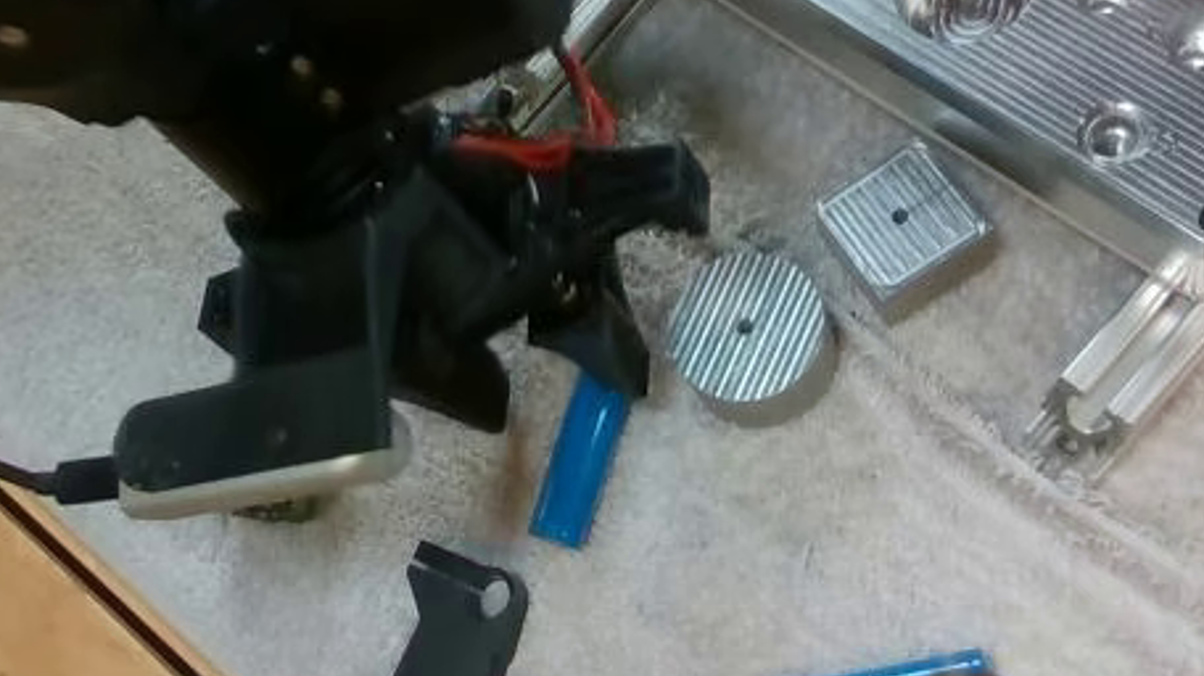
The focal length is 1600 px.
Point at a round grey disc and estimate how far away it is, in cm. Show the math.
Location: (748, 323)
Edges: (696, 277), (814, 395)
Apparent span = sqrt((814 - 696)^2 + (395 - 277)^2) = 167 px
Actual span ≈ 5.2 cm
Depth = focal length * actual span / apparent span = 1600 * 5.2 / 167 = 49.8 cm
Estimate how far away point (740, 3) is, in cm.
53.5
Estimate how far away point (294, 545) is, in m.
0.557
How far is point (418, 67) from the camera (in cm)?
36.5
